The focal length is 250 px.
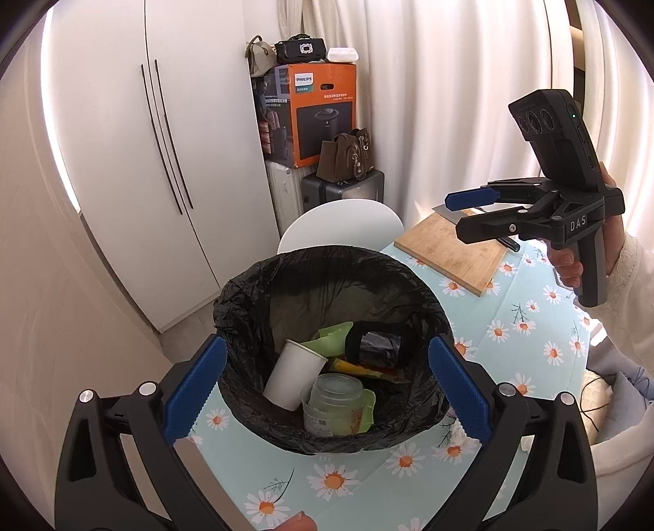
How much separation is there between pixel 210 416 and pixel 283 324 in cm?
20.5

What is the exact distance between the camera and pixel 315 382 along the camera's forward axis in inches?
11.07

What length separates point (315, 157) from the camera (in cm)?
119.8

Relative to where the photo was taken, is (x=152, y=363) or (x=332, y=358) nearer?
(x=332, y=358)

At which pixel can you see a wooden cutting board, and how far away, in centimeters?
(454,253), 55.8 centimeters

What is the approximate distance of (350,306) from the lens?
0.376m

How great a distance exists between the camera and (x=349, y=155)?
1.074 m

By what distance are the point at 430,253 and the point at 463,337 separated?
22.4cm

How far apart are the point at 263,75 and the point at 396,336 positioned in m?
1.274

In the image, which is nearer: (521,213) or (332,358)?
(521,213)

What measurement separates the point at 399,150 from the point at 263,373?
1.209 metres

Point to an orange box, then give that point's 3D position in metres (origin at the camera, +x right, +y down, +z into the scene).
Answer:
[315, 119], at (-0.053, -0.704, 1.064)

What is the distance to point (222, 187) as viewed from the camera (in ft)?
3.922

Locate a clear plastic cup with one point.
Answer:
(335, 402)

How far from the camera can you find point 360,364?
310mm

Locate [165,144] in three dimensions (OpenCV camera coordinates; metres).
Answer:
(-0.728, -0.550, 0.873)

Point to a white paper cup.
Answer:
(294, 376)

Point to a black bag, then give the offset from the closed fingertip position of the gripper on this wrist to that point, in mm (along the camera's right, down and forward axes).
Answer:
(327, 282), offset (2, -11, 227)

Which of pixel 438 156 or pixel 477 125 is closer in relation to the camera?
pixel 477 125

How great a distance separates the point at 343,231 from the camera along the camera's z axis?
657 mm

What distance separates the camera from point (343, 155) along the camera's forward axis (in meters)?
1.074

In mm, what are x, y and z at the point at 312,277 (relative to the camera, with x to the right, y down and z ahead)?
(-19, 17, 347)
